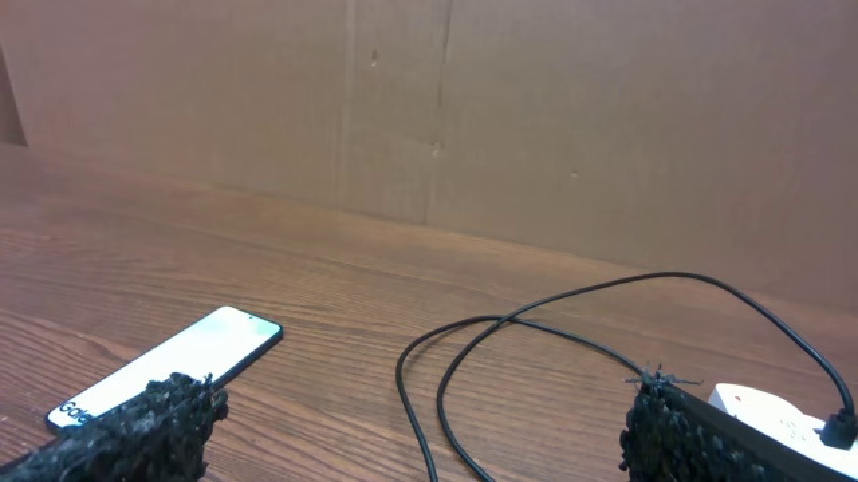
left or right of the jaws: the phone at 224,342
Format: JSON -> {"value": "left"}
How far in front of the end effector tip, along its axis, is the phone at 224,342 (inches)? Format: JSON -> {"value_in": 9.0}
